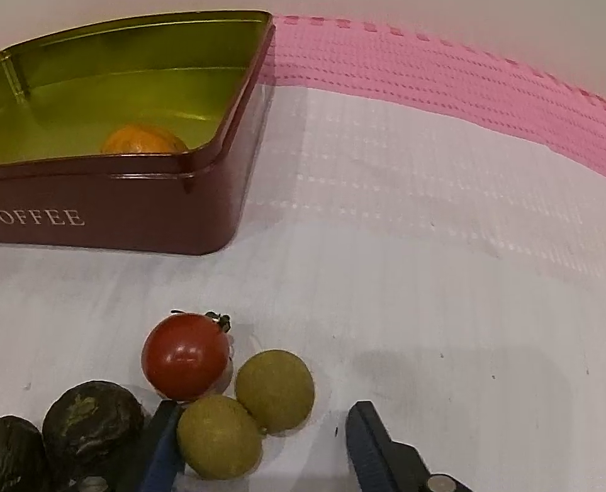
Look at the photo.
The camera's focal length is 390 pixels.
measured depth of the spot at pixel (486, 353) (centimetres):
13.5
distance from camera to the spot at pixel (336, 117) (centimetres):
22.8
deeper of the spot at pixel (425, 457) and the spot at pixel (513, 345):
spot at pixel (513, 345)
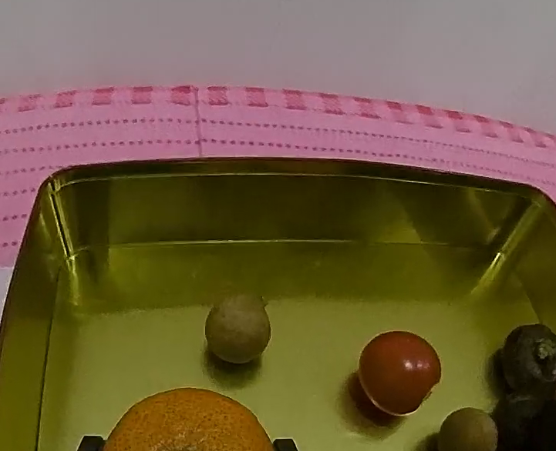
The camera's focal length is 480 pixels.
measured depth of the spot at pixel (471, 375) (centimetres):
18.7
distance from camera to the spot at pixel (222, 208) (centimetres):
19.8
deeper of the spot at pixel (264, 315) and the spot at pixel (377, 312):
spot at pixel (377, 312)
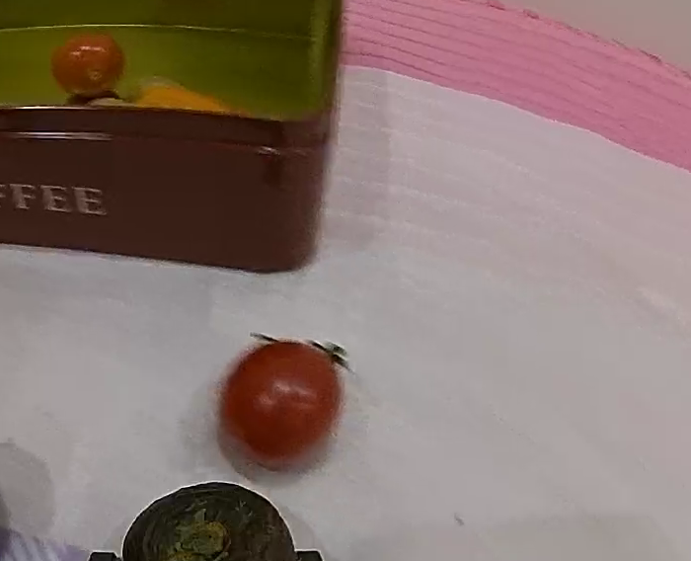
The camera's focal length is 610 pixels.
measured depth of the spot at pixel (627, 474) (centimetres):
15.0
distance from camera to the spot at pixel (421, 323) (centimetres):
17.2
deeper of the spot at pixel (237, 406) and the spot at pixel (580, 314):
spot at pixel (580, 314)
